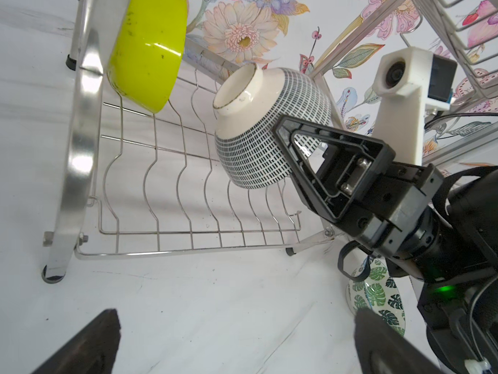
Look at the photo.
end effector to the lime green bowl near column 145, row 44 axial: 165 millimetres
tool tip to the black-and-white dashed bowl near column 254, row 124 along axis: 125 millimetres
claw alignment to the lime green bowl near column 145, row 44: left by 72 millimetres, then up by 94 millimetres
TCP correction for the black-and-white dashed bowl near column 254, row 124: right by 15 millimetres, then up by 43 millimetres
